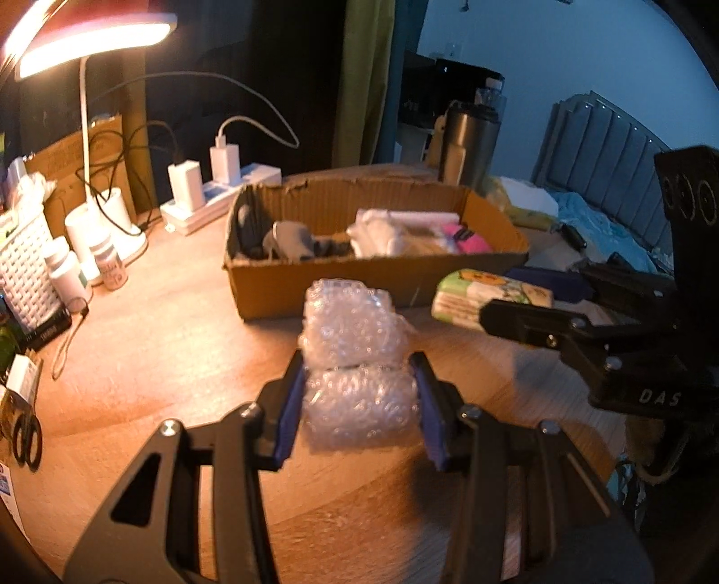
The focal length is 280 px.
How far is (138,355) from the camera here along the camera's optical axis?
17.0 cm

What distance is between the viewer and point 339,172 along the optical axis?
0.474m

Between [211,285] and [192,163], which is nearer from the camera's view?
[211,285]

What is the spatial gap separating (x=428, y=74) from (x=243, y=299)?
173.2 centimetres

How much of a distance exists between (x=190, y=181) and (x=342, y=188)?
18.3 centimetres

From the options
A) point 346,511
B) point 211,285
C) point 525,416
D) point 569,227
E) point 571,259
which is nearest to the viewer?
point 346,511

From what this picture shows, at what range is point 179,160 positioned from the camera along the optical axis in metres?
0.257

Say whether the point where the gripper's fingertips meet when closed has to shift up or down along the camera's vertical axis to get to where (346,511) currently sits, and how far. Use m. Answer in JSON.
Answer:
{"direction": "down", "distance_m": 0.092}

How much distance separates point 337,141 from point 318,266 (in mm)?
840

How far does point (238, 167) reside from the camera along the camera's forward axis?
0.348 metres

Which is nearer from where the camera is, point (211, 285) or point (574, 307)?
point (211, 285)

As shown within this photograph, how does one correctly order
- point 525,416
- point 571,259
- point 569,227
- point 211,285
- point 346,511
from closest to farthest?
point 346,511
point 525,416
point 211,285
point 571,259
point 569,227

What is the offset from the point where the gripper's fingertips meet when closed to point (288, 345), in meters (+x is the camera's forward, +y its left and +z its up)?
(0.073, 0.053, -0.008)

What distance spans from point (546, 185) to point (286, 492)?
2.242m

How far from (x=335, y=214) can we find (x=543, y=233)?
363 mm

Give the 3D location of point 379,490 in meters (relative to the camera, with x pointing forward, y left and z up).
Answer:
(0.132, -0.013, -0.119)

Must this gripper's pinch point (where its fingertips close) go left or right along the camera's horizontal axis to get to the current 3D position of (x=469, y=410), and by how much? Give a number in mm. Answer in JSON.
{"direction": "right", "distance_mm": 36}

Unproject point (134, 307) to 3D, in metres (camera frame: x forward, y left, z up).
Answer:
(0.203, 0.217, -0.017)

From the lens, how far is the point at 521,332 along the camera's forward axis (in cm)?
10.8

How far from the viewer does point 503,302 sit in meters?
0.117

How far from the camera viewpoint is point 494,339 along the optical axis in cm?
22.5

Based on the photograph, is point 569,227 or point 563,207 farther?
point 563,207

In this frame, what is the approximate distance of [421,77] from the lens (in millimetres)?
1212

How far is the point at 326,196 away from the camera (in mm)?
274

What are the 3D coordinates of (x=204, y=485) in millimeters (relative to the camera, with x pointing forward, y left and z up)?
(116, 92, -118)

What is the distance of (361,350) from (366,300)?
2.1 centimetres

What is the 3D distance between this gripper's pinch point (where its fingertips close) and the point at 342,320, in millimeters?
36
